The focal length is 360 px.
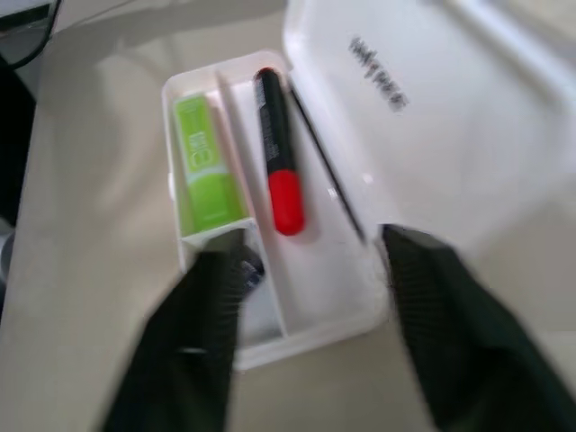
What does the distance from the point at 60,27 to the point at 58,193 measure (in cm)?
20.8

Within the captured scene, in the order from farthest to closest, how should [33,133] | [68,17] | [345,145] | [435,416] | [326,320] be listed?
[68,17]
[33,133]
[345,145]
[326,320]
[435,416]

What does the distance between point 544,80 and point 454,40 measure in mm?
34

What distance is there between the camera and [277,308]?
0.149 m

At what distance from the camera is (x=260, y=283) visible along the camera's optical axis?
15.9cm

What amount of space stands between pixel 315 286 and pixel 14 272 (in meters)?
0.157

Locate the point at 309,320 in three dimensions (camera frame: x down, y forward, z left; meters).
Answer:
(0.042, 0.142, -0.010)

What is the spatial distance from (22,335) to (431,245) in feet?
0.595

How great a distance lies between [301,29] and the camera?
216 millimetres

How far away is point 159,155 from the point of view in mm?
212

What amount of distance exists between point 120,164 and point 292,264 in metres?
0.126

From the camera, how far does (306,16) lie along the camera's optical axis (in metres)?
0.210

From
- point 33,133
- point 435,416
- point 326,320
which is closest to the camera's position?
point 435,416

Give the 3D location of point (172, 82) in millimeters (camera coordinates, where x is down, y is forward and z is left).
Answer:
(-86, 228, 71)

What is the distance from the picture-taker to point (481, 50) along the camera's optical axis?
0.106 metres

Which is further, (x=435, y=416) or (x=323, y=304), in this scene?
(x=323, y=304)

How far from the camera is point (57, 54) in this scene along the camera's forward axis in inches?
11.60

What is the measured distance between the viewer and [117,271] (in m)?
0.172

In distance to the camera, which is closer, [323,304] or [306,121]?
[323,304]

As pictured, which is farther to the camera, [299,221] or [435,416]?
[299,221]

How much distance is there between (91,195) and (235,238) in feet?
0.459

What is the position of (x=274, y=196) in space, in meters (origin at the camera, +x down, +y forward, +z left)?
(-0.009, 0.169, 0.004)

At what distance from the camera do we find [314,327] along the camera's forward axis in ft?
0.455
